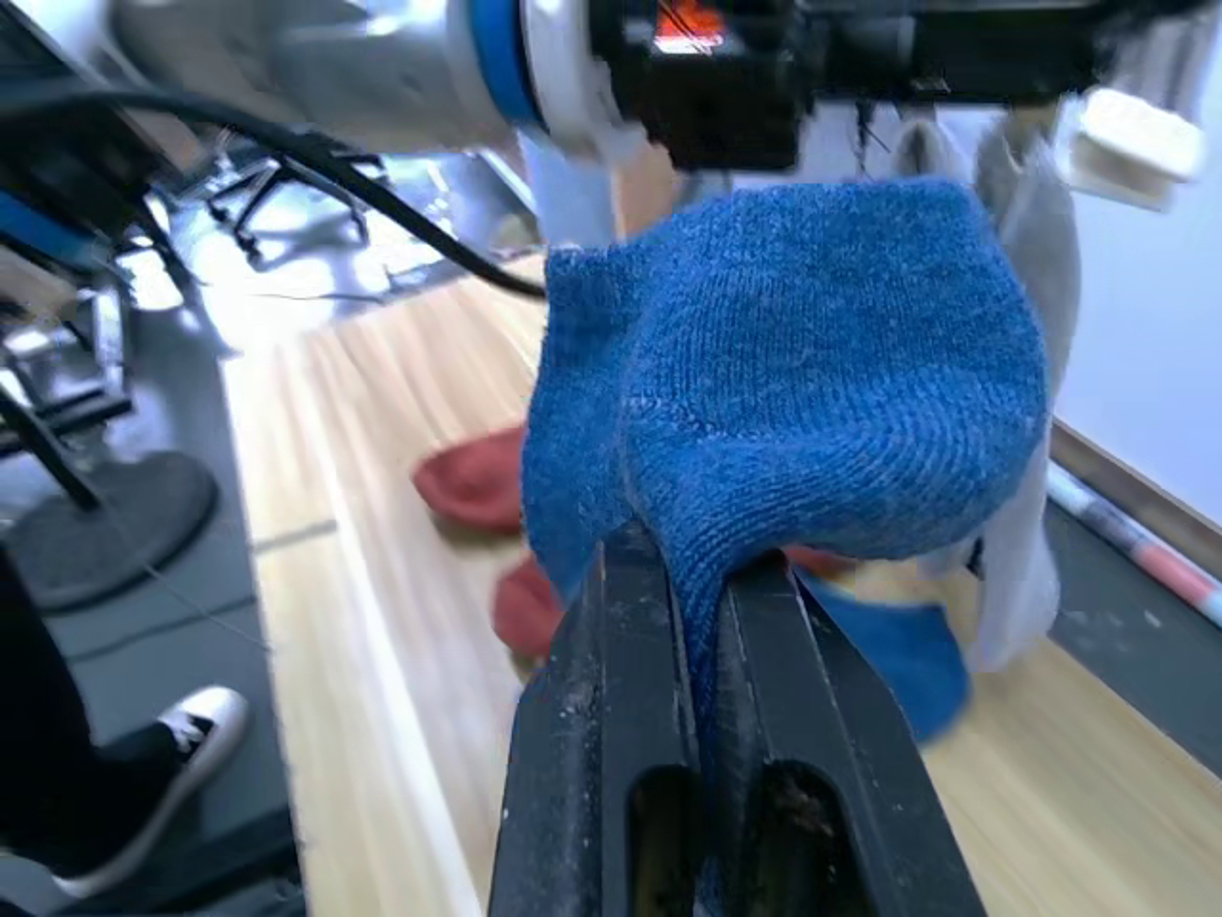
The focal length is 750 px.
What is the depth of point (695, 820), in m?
0.060
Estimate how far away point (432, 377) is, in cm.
50.5
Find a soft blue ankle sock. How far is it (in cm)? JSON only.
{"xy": [820, 381], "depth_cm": 9.5}
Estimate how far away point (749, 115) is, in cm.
18.0
